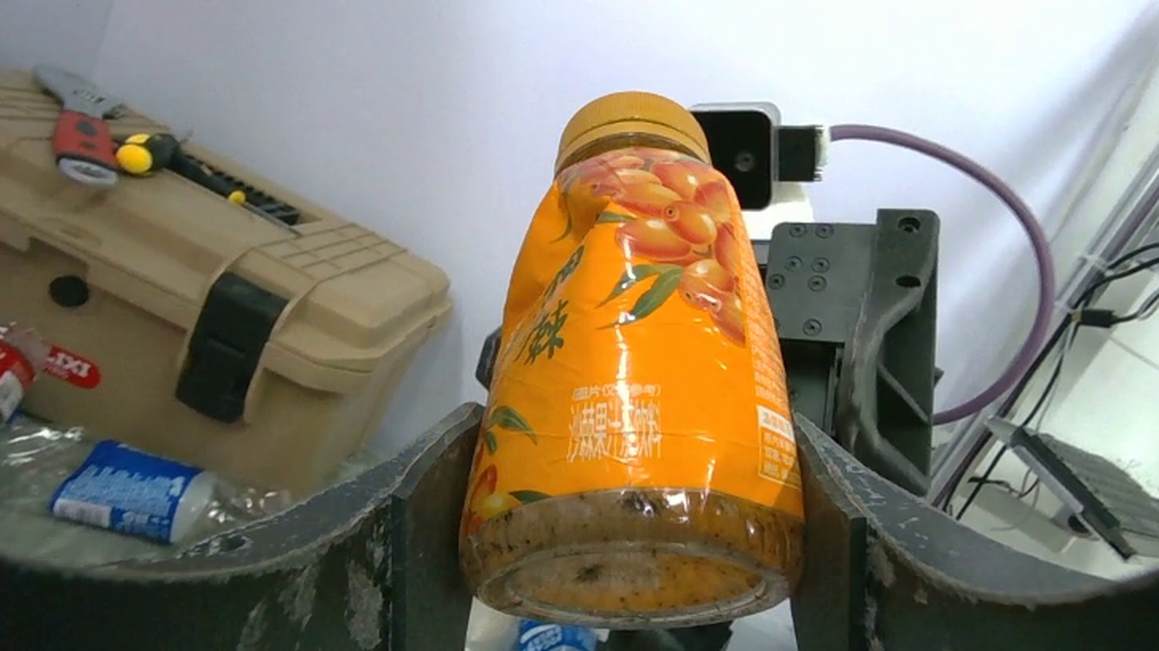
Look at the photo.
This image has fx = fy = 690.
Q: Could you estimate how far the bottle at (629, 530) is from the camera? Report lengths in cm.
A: That's 9.6cm.
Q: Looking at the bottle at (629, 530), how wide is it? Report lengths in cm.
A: I'd say 5.2cm.
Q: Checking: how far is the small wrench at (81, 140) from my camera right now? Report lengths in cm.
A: 50.2cm or so.
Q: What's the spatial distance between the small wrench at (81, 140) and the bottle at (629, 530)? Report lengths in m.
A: Straight line: 0.616m.
